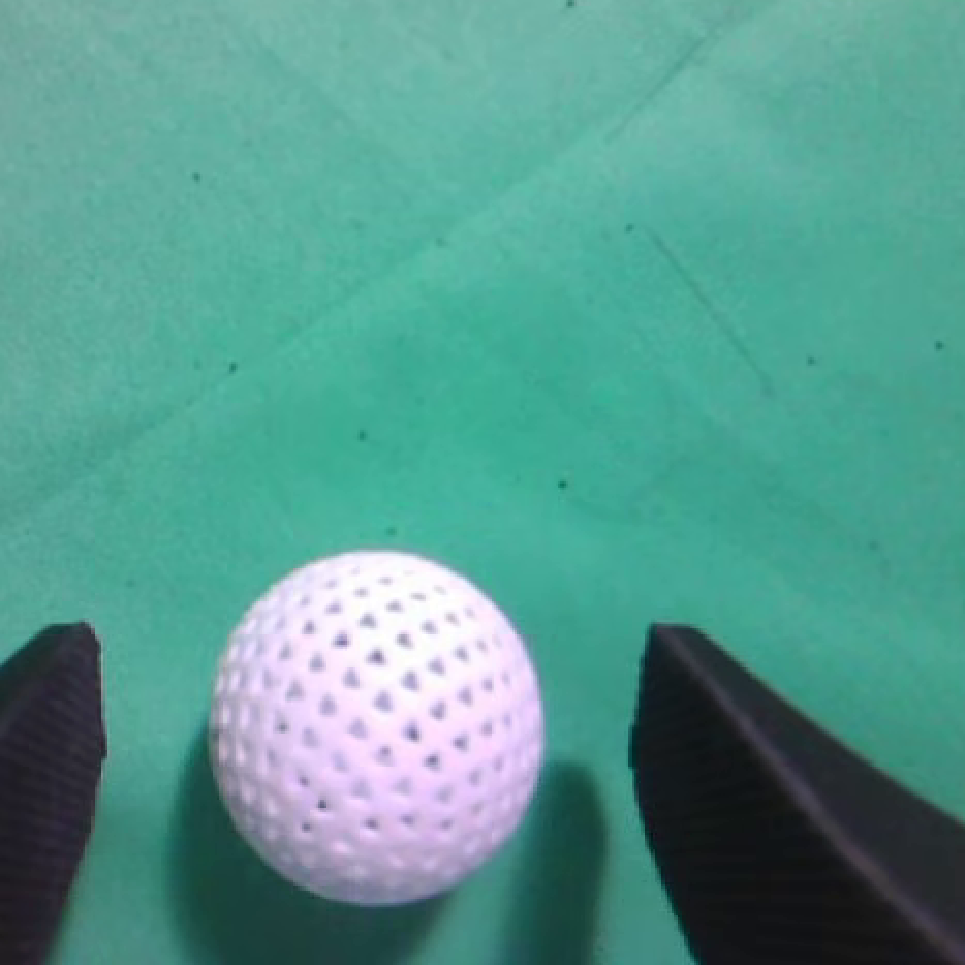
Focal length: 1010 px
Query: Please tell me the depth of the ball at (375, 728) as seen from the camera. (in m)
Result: 0.102 m.
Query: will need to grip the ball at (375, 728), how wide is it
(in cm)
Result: 3.7 cm.
